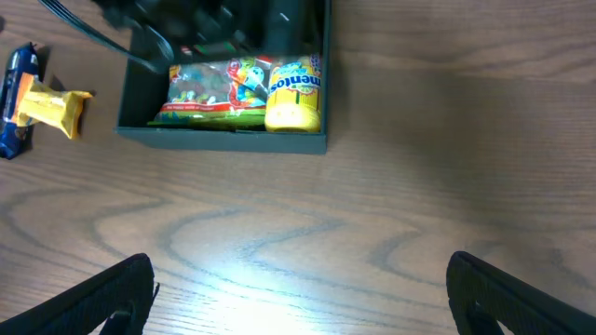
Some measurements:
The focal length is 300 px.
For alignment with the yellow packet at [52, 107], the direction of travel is left.
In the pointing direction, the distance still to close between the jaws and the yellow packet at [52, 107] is 269 mm.
